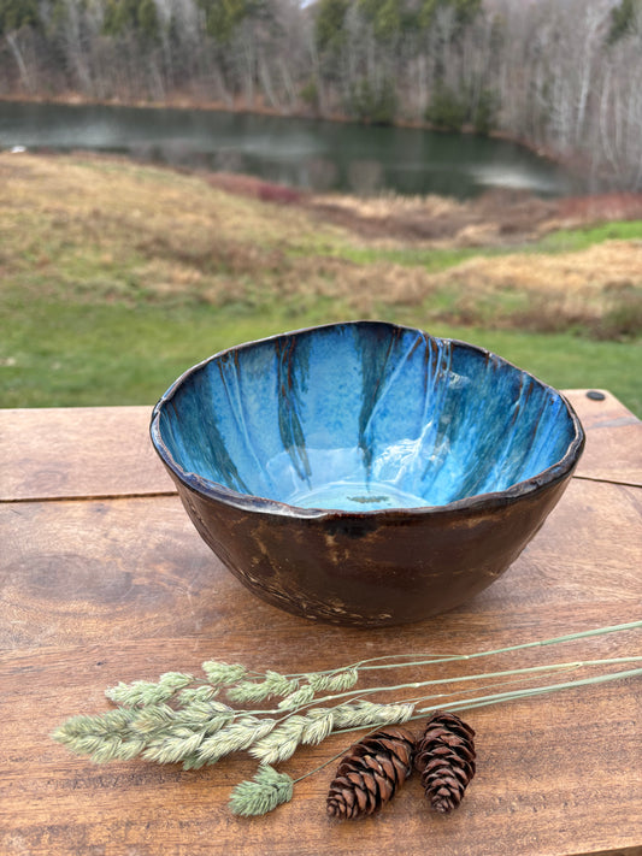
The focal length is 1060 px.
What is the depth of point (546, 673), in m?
0.45
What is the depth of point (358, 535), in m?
0.38
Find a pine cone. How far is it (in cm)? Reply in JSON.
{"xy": [445, 760], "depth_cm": 38.8}
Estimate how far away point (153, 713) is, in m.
0.39
